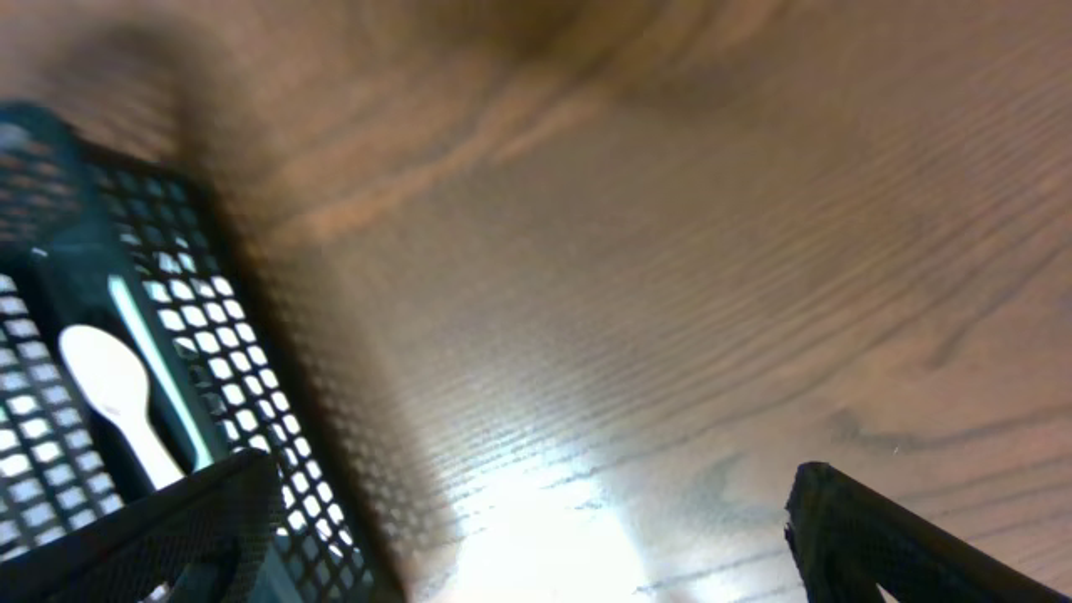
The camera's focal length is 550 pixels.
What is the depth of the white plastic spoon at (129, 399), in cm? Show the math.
Real size: about 2.7 cm
Opposite edges: (103, 415), (148, 389)
Apparent size = sqrt((148 - 103)^2 + (415 - 389)^2) = 52 px
Depth = focal length * real size / apparent size = 550 * 2.7 / 52 = 28.6 cm
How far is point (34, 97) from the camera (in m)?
0.277
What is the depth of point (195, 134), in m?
0.273
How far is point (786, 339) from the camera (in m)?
0.261
